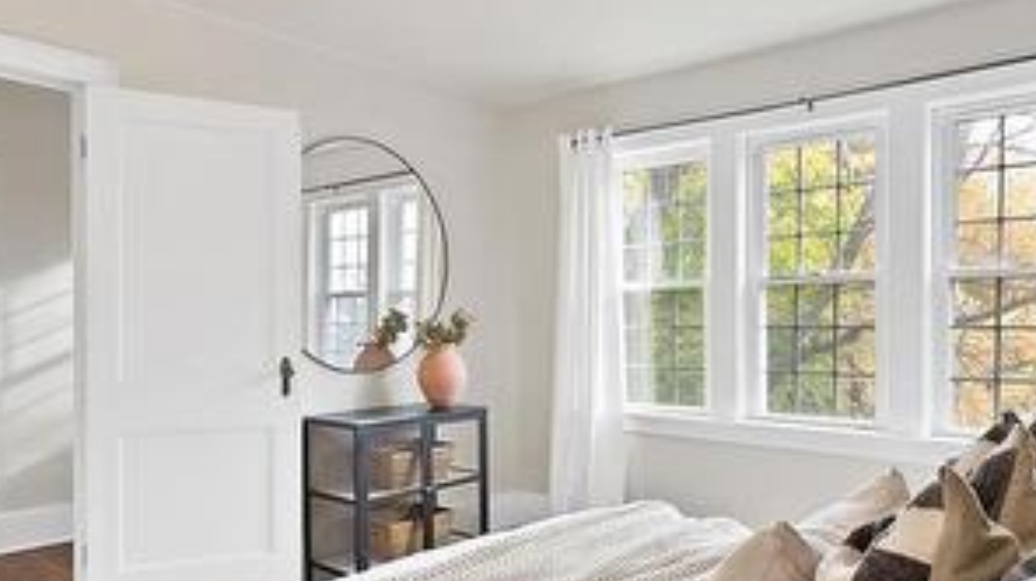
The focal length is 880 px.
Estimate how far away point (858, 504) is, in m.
1.49
